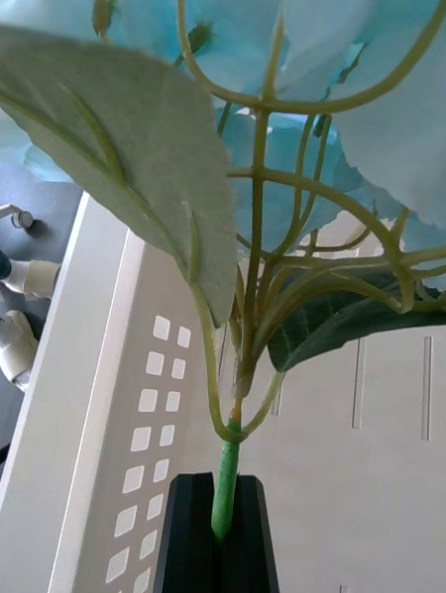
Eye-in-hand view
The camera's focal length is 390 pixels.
Seen from the camera, of the spot at pixel 250,445 and the spot at pixel 124,571 the further one is the spot at pixel 250,445.
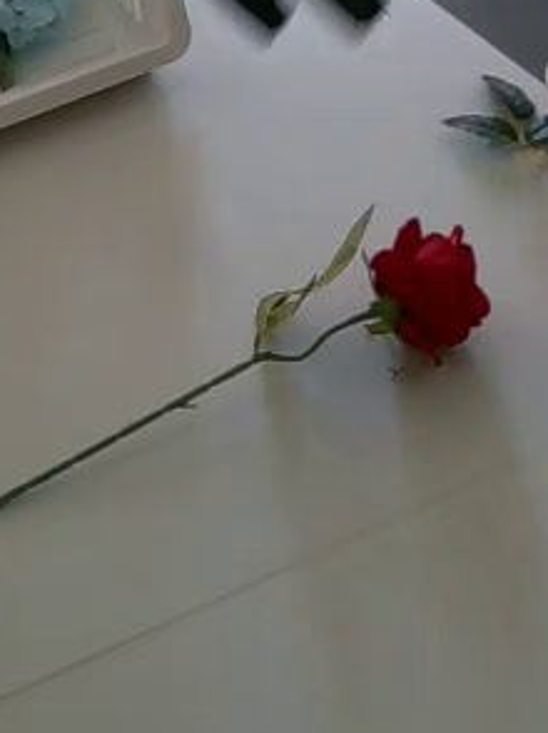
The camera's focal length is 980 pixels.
Seen from the camera, of the spot at pixel 155,307 and the spot at pixel 432,664 the further one is the spot at pixel 155,307.
